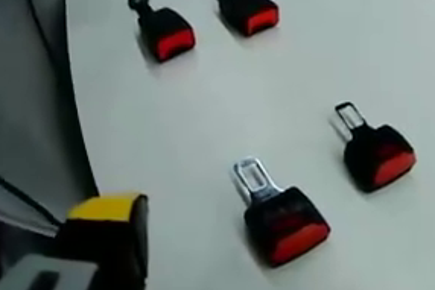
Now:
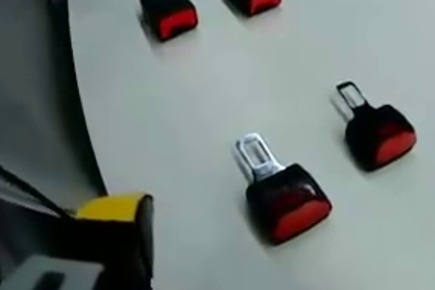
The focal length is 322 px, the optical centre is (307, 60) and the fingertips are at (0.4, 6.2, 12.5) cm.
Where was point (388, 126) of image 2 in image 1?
[387, 147]
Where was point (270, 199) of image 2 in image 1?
[269, 221]
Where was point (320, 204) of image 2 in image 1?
[318, 227]
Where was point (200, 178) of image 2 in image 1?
[199, 199]
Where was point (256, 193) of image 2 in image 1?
[254, 216]
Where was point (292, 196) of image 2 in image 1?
[291, 219]
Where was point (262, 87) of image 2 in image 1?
[260, 108]
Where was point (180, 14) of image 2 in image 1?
[177, 35]
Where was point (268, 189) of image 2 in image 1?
[267, 211]
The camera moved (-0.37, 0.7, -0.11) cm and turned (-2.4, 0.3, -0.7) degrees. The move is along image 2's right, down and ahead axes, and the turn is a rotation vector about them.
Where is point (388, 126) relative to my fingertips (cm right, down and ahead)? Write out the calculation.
In image 1: (387, 147)
Lens distortion: small
With the camera's turn undone = (387, 147) rotated by (2.4, -0.3, 0.7) degrees = (383, 134)
Disparity in y = 134 - 126 = 8 px, too small to triangulate
Depth: about 25.6 cm
Right of the camera: about 6.7 cm
Down from the camera: about 5.5 cm
From the fingertips = (right, down, depth) - fingertips = (6.7, 5.5, 25.6) - (0.4, 6.2, 12.5) = (6.3, -0.7, 13.1) cm
Between the fingers? no
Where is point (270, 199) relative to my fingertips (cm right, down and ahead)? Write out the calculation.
In image 1: (269, 221)
Lens distortion: too large to triangulate
Depth: about 20.5 cm
Right of the camera: about -2.5 cm
Down from the camera: about 9.5 cm
From the fingertips = (right, down, depth) - fingertips = (-2.5, 9.5, 20.5) - (0.4, 6.2, 12.5) = (-2.9, 3.3, 8.0) cm
Between the fingers? no
